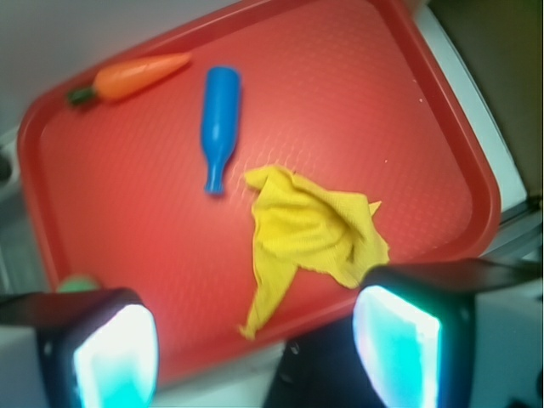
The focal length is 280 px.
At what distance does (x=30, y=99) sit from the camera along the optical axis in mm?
280

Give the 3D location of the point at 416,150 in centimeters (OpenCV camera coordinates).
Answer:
(14.6, -5.3, 25.2)

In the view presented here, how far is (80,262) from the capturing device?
0.879 ft

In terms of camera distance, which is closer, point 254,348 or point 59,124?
point 254,348

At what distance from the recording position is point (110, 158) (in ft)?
0.90

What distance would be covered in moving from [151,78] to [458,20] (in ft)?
1.02

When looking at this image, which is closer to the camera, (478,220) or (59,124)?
(478,220)

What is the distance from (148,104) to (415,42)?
26.6 centimetres

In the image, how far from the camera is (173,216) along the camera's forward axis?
0.863ft

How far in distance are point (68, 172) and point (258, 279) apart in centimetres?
22.0

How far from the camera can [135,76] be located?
26.3 centimetres

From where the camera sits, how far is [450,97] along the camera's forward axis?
0.798 ft

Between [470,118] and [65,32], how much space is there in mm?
402

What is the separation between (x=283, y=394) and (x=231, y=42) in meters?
0.33

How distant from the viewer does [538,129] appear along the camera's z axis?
221 mm

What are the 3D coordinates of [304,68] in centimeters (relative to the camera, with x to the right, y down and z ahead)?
(4.5, -13.5, 26.6)

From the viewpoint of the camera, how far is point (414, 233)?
0.25 meters

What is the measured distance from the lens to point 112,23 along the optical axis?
0.826 feet

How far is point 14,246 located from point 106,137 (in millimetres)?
167

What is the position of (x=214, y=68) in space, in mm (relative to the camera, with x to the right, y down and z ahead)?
(-40, -127, 250)
